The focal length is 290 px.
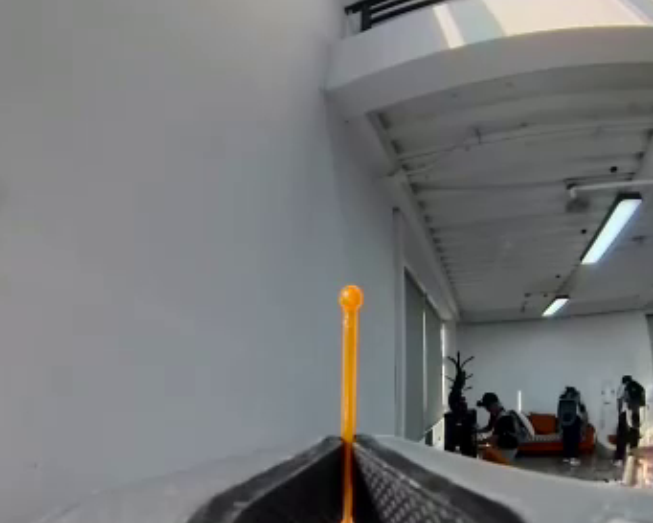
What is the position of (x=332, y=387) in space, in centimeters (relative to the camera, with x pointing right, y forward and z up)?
(1.7, 101.1, -47.1)

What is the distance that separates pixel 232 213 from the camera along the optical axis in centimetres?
73.0

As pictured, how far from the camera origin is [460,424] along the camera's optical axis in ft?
8.38

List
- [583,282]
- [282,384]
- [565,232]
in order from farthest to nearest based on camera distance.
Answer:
[583,282], [565,232], [282,384]

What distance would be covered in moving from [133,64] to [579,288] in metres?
5.22

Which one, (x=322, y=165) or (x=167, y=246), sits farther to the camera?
(x=322, y=165)

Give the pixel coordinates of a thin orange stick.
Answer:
[349, 391]

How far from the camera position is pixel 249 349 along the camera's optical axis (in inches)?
27.61

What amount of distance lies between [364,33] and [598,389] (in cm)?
572.1

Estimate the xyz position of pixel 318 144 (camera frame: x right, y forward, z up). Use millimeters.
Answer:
(-35, 1195, 492)

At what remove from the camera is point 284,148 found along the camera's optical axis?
97.3 centimetres

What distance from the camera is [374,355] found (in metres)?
1.42

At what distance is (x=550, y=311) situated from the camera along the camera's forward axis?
12.080 ft

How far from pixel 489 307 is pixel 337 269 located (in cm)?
421.8

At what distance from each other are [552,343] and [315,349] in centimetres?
488.6

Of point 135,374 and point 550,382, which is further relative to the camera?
point 550,382

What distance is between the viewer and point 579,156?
1586 mm

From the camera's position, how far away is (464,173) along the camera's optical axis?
198.9 centimetres
